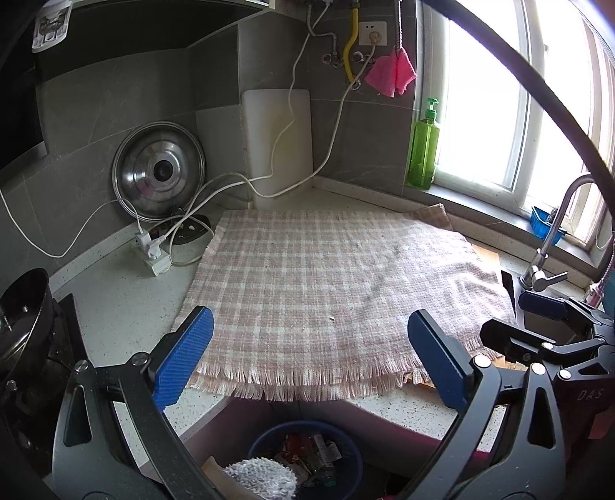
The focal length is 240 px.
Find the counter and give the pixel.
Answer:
[116,308]

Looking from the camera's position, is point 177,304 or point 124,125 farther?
point 124,125

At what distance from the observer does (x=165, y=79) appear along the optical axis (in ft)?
1.582

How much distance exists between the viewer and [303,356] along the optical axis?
1.047ft

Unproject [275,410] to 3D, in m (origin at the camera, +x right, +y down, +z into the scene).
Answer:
(-0.088, 0.451, 0.526)

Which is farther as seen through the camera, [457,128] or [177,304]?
[457,128]

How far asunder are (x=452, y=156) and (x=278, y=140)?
0.575m

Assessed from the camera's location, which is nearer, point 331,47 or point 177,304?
point 177,304

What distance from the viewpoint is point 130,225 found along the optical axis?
56.7cm

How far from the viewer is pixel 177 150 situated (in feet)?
1.914

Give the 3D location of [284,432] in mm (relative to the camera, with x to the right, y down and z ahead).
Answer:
(-60, 470, 455)

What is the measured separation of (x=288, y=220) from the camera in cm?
63.7

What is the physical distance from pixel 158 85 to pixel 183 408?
780 millimetres

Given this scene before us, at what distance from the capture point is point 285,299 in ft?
1.351

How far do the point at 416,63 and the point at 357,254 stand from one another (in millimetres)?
550

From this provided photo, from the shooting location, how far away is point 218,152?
641mm

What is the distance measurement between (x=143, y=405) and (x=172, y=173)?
26.98 inches

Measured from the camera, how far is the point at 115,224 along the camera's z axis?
0.525m
